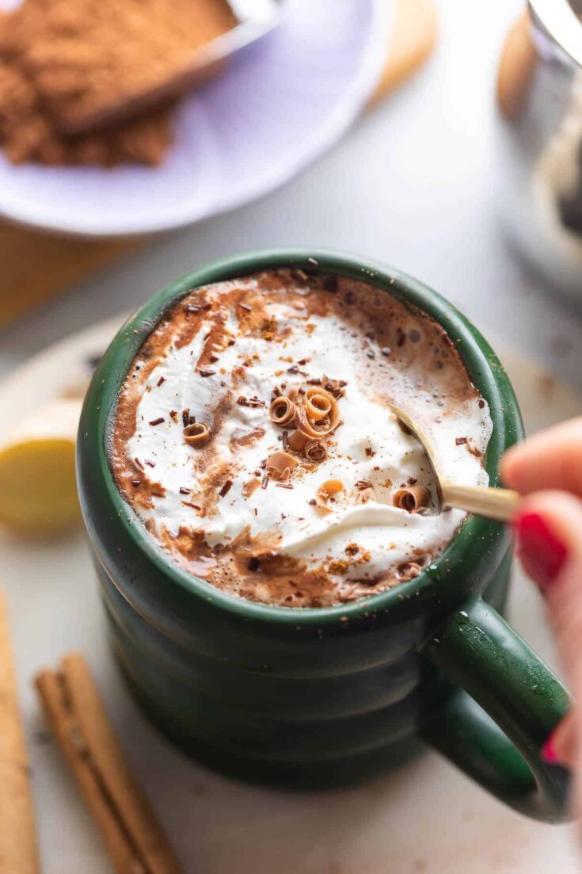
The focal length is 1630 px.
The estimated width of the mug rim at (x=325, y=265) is 0.091 metres.
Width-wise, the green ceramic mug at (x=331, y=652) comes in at 0.096 metres.
